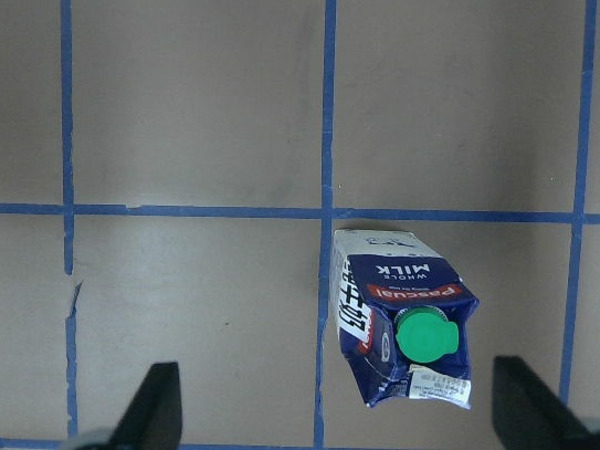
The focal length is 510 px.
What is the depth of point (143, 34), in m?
0.469
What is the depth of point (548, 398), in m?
0.119
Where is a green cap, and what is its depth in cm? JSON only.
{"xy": [427, 336], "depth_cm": 29.7}
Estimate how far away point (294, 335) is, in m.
0.495
